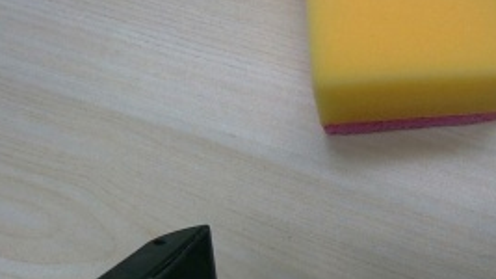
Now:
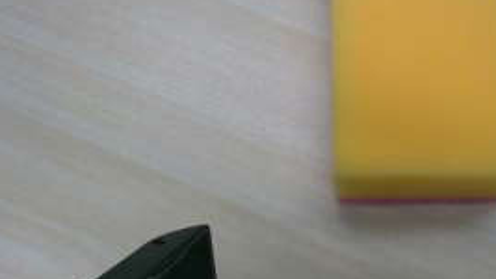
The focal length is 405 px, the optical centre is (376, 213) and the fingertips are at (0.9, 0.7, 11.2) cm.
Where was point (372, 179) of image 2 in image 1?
[355, 89]
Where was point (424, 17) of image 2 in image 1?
out of view
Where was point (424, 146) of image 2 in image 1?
[408, 48]
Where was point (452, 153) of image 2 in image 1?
[438, 53]
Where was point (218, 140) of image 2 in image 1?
[198, 82]
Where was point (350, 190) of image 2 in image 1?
[334, 108]
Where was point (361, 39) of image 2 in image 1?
out of view
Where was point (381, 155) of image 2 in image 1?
[362, 60]
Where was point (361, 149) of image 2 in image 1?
[340, 57]
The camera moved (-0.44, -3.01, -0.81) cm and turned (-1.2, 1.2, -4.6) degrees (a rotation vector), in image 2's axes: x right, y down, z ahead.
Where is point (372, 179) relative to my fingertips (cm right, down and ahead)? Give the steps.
In image 1: (355, 89)
Lens distortion: small
With the camera's turn undone = (355, 89) rotated by (1.2, -1.2, 4.6) degrees = (357, 78)
Disparity in y = 78 - 179 = -101 px
Pixels from centre = 78 - 213 = -135 px
Depth = (focal length * move down - pixels from centre * move ahead) / disparity = (405 * (-3.01) - (-135) * (-0.81)) / (-101) = (-1219.05 - 109.35) / (-101) = -1328.4 / (-101) = 13.2 cm
Right of the camera = (x - centre x) * depth / focal length = (372 - 376) * 13.2 / 405 = -0.1 cm
Down from the camera = (y - centre y) * depth / focal length = (179 - 213) * 13.2 / 405 = -1.1 cm
Offset = (right, down, depth) - fingertips = (-0.1, -1.1, 13.2) - (0.9, 0.7, 11.2) = (-1.0, -1.8, 2.0) cm
Between the fingers? no
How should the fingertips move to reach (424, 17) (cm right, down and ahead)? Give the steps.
In image 1: out of view, so can't triangulate
Estimated depth ≈ 14.3 cm
Right of the camera = (x - centre x) * depth / focal length = (424 - 376) * 14.3 / 405 = 1.7 cm
Down from the camera = (y - centre y) * depth / focal length = (17 - 213) * 14.3 / 405 = -6.9 cm
Offset = (right, down, depth) - fingertips = (1.7, -6.9, 14.3) - (0.9, 0.7, 11.2) = (0.8, -7.6, 3.1) cm
Between the fingers? no
